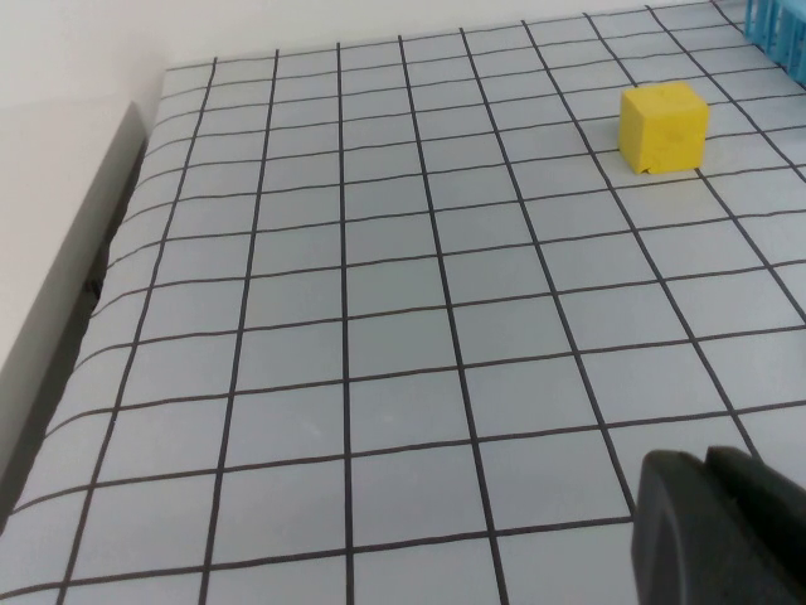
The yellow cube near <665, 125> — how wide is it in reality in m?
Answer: Approximately 0.048 meters.
